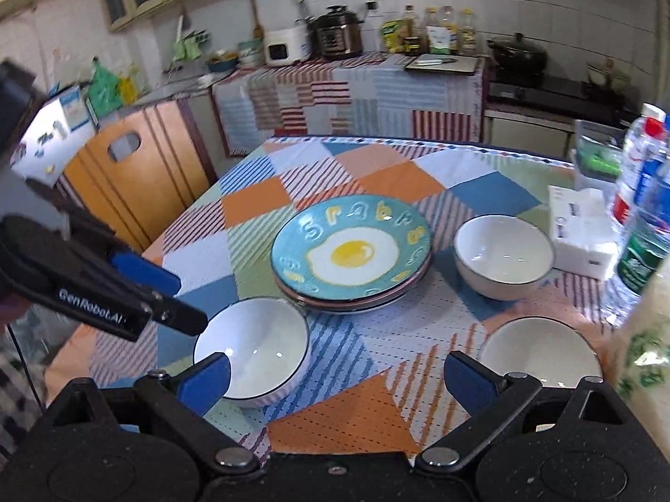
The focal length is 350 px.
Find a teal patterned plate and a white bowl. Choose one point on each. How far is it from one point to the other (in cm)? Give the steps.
Teal patterned plate: at (346, 249), depth ≈ 44.7 cm
White bowl: at (262, 333), depth ≈ 35.7 cm
Offset across the image ≈ 13.0 cm
Depth offset = 44.7 - 35.7 = 9.0 cm
Distance = √(offset across the image² + depth offset²) = √(13.0² + 9.0²) = 15.8 cm
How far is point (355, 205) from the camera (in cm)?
48.8
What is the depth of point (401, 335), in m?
0.368
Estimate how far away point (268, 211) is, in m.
0.588
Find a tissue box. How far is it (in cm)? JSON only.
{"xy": [582, 236], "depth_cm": 35.6}
